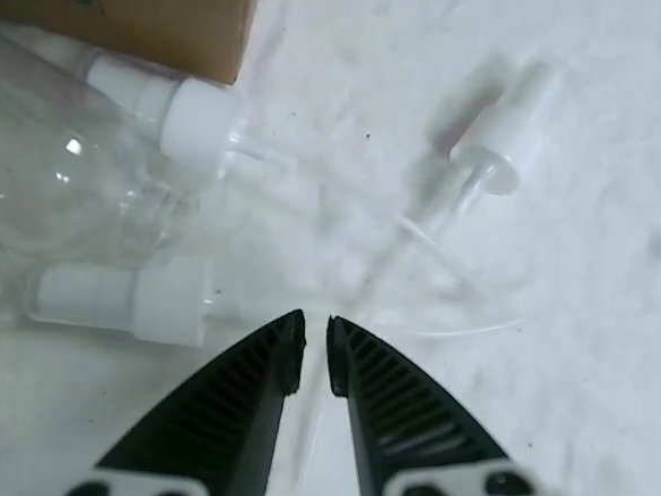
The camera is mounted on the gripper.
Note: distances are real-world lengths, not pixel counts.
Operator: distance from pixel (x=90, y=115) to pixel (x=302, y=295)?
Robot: approx. 7.4 cm
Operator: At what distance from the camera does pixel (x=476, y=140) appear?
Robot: approx. 14.8 cm
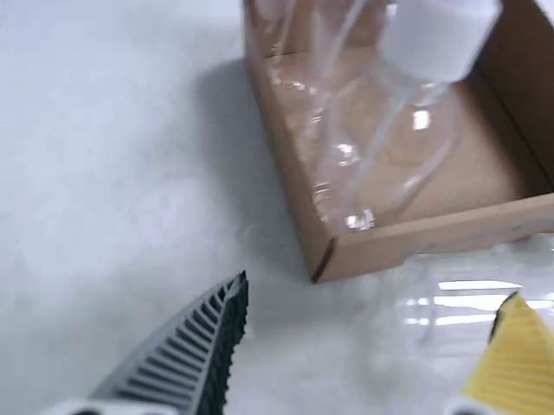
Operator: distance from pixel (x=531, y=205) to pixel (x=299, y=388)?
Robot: approx. 12.2 cm
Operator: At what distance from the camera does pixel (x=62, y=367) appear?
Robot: approx. 16.2 cm
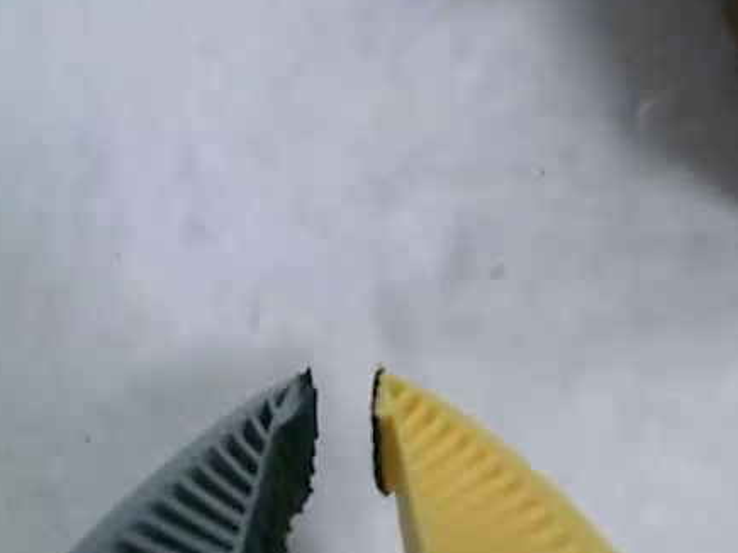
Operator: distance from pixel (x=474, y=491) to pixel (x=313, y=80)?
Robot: approx. 11.7 cm
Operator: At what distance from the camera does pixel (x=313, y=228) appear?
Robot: approx. 17.0 cm
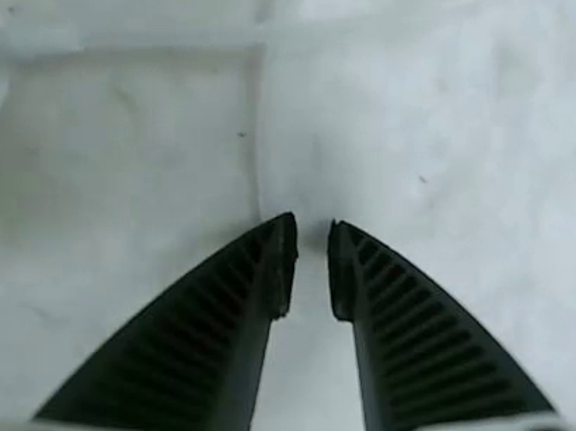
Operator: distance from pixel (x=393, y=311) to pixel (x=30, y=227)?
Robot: approx. 7.7 cm
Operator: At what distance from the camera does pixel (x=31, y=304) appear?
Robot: approx. 14.2 cm
